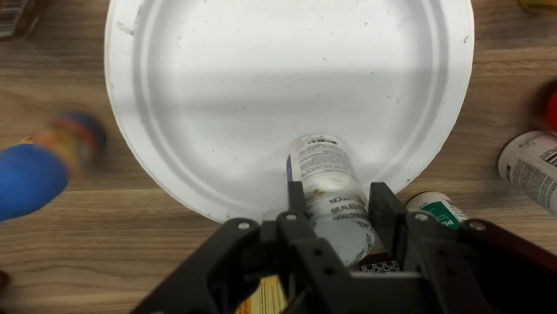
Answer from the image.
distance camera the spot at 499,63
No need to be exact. 0.22 meters
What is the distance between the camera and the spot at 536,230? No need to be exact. 0.29 meters
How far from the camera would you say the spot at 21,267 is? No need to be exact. 0.26 meters
